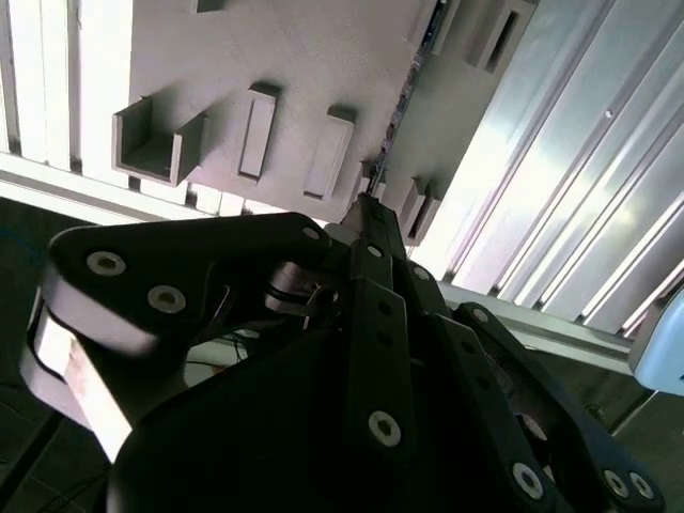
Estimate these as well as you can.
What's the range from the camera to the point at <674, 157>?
26.8 cm
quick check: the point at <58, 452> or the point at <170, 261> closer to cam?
the point at <170, 261>
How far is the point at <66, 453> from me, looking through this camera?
169.5 cm
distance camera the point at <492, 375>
9.1 cm
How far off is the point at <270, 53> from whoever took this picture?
23.9 cm
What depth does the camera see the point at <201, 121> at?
25.9 cm
